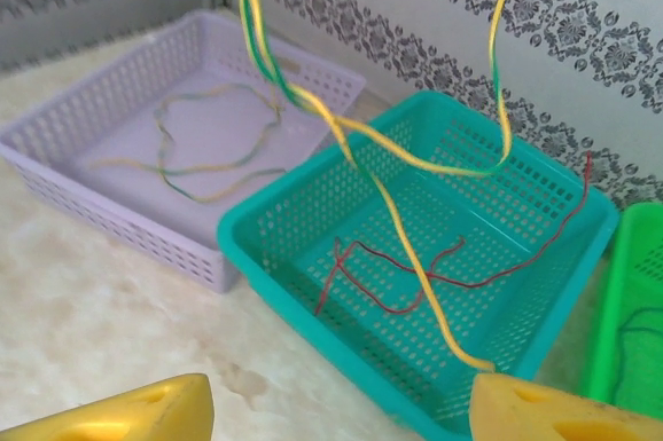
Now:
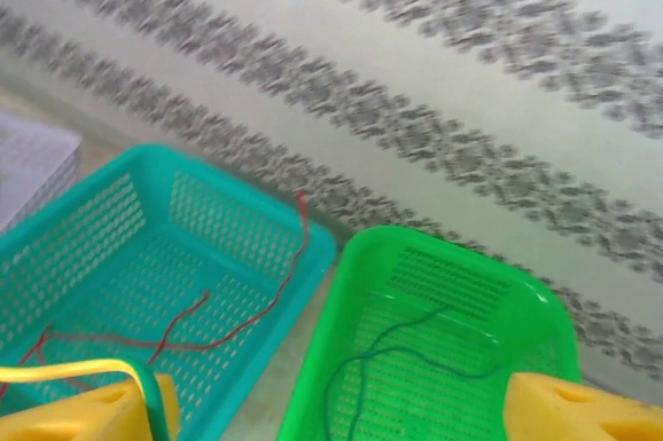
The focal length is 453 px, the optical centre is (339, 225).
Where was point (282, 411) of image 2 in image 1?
hidden
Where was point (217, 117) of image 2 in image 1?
[481, 79]
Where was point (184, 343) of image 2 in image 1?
[447, 278]
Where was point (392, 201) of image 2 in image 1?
out of view
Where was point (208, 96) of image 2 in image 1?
[480, 58]
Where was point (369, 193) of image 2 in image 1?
[636, 170]
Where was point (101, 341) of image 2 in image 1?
[376, 261]
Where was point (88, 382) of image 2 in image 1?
[375, 292]
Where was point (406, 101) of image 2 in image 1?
out of view
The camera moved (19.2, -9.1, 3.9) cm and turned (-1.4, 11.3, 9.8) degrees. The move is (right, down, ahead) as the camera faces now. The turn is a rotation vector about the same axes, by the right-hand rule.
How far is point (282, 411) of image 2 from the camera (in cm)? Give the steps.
Same point in image 1: hidden, so can't triangulate
Estimated depth ≈ 46.0 cm
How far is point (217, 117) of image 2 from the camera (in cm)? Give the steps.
Same point in image 1: (481, 79)
Lens distortion: small
Without the rotation = (481, 79) rotated by (1.4, -11.3, -9.8) degrees = (362, 58)
Parallax in x = 362 − 217 = 145 px
Pixels from centre = 362 − 339 = 23 px
Depth = (focal length × move right − pixels from centre × move ahead) / parallax = (453 × 19.2 − 23 × 3.9) / 145 = (8697.6 − 89.7) / 145 = 8607.9 / 145 = 59.4 cm
